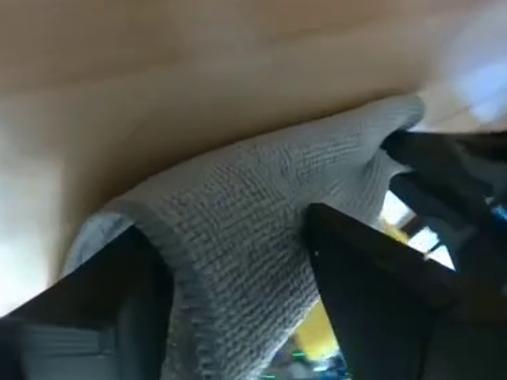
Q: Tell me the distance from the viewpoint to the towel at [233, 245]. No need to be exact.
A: 91 millimetres
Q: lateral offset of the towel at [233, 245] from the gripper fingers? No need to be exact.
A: left by 6 millimetres
